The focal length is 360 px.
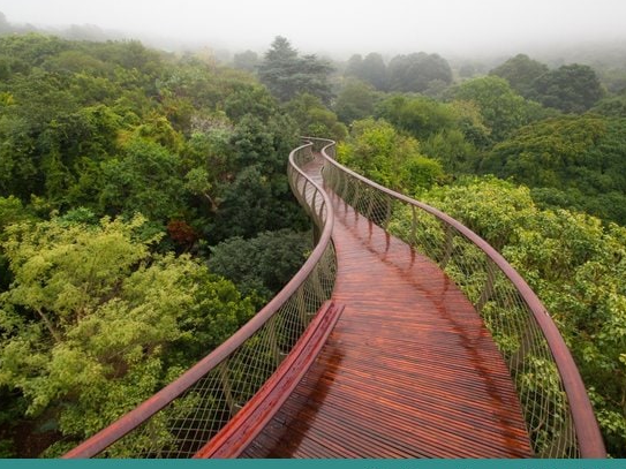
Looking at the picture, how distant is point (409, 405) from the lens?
3.07m

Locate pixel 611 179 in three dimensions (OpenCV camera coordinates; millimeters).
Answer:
(15732, -2915, 18236)

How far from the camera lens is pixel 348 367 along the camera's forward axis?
367 centimetres

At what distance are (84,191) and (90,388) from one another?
1036 cm

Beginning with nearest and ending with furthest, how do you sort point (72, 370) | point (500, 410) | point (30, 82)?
1. point (500, 410)
2. point (72, 370)
3. point (30, 82)

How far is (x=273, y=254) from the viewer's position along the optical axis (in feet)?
38.5

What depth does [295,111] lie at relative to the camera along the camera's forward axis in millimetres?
25823

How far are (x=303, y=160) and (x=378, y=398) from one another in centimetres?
1435

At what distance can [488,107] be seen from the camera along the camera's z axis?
102ft

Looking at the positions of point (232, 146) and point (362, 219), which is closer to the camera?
point (362, 219)

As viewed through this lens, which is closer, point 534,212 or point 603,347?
point 603,347

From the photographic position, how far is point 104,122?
1673 cm

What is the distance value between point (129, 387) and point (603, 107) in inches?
1521

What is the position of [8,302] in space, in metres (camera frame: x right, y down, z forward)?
(-8.27, 1.85, 10.11)

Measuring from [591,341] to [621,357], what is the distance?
132cm

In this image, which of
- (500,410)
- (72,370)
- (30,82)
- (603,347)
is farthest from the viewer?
(30,82)

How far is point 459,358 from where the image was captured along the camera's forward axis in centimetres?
360

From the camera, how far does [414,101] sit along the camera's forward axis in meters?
26.1

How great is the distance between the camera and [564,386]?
80.8 inches

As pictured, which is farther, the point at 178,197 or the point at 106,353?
the point at 178,197

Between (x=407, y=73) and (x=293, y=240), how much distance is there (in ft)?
179

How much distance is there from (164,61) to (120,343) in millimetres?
34536

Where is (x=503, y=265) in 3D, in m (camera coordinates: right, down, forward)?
(1.84, 0.30, 3.40)
